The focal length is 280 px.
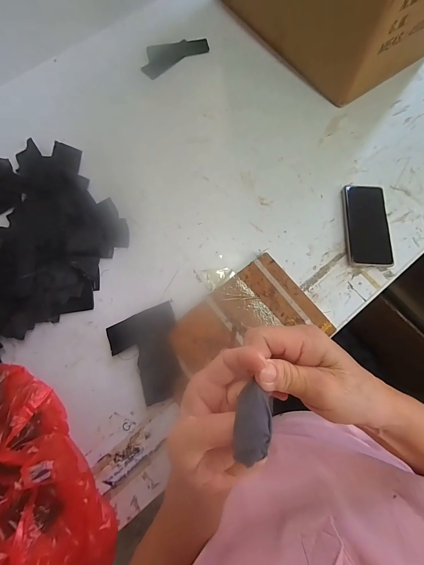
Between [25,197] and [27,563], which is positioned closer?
[27,563]

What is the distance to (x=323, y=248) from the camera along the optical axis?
1.679 ft

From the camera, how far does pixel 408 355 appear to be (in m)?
0.782

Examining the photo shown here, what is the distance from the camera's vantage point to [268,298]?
47.6 centimetres

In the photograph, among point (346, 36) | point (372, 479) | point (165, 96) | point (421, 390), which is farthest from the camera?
point (421, 390)

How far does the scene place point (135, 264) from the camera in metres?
0.509

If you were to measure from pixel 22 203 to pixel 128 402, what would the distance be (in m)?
0.427

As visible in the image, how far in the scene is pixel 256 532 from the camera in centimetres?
24.0

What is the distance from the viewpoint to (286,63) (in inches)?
25.22

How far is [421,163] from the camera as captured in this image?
0.560 metres

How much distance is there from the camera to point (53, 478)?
0.369m

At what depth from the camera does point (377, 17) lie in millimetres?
456

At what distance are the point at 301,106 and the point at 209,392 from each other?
0.645 meters

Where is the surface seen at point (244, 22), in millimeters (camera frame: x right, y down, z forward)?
(78, -623, 670)

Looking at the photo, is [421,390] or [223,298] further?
[421,390]

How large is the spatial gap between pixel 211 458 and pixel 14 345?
43.1 cm

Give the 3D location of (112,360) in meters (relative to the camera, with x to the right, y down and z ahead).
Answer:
(-0.165, 0.130, 0.465)

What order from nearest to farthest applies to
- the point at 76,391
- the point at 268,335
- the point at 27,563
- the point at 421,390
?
the point at 268,335 < the point at 27,563 < the point at 76,391 < the point at 421,390

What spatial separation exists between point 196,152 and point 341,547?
0.602m

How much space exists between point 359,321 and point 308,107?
694 mm

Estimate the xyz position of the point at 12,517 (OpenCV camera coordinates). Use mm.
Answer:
(-251, 296, 352)

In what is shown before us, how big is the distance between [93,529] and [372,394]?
1.283ft

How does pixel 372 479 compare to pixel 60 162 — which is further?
pixel 60 162
